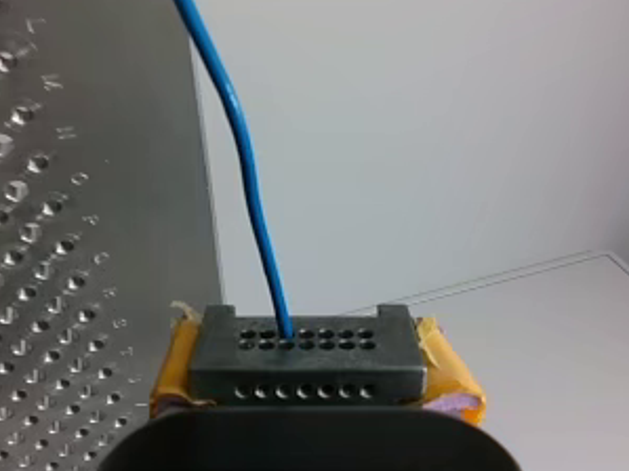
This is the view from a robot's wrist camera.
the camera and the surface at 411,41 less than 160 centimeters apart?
Yes.
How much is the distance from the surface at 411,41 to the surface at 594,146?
51.3 centimeters.
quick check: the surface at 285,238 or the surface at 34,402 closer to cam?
The surface at 34,402.
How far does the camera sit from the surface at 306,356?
11.0 centimeters.
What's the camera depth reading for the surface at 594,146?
130.4 centimeters.
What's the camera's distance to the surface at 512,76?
113.5 centimeters.
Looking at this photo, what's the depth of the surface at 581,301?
137.0 centimeters.
